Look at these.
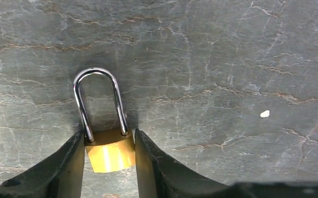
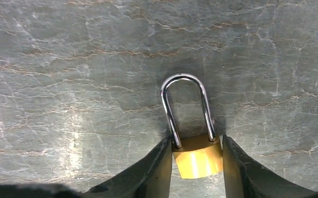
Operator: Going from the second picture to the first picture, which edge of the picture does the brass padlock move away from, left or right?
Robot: right
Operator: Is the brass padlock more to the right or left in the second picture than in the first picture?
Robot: right
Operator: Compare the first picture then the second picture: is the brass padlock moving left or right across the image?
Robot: right
